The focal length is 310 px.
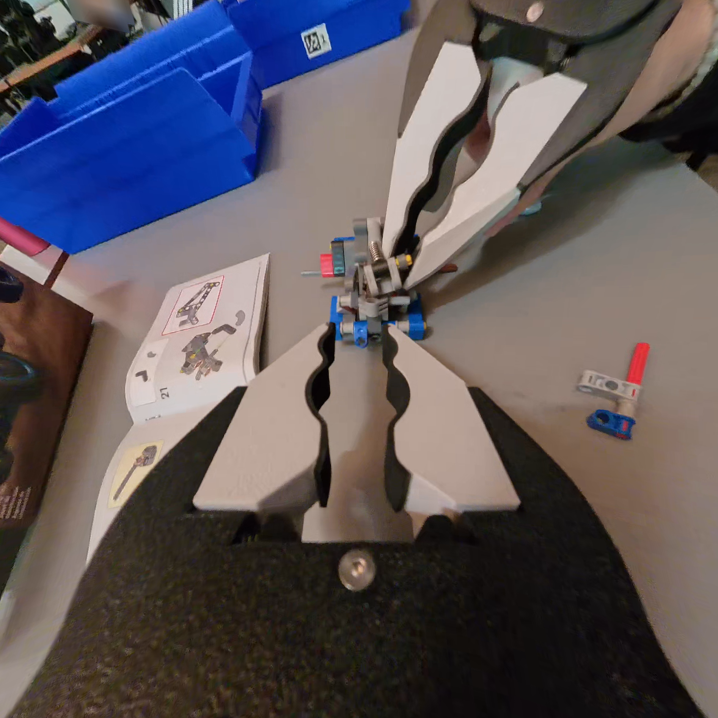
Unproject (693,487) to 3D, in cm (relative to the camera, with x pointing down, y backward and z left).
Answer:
(5.0, -11.7, -12.9)

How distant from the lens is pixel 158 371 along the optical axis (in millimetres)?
217

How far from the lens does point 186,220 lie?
341 mm

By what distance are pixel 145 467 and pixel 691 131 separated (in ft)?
1.235

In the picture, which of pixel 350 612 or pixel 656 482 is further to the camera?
pixel 656 482

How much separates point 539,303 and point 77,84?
609 millimetres

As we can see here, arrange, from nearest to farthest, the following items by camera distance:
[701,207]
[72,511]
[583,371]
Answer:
[583,371] < [701,207] < [72,511]

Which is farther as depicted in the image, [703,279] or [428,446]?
[703,279]

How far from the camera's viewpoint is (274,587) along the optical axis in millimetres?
48

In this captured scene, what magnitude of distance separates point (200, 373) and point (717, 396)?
0.884 feet

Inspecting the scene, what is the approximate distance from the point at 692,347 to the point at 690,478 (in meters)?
0.061

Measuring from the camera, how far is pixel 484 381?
0.160 meters

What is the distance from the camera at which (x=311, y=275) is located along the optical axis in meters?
0.236

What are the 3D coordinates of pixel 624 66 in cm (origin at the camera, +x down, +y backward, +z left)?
(-10.8, -11.3, -9.8)

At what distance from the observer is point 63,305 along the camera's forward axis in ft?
0.894

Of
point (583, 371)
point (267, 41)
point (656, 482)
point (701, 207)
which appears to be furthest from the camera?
point (267, 41)

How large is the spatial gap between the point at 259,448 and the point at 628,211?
240mm

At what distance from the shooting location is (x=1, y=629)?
0.175m

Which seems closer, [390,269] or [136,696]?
[136,696]

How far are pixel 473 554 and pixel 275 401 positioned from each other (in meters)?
0.062

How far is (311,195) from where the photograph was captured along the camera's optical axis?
0.954 ft

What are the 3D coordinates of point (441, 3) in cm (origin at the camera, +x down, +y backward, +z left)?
(-15.7, -13.5, -3.6)

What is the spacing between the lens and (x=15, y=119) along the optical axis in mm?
368
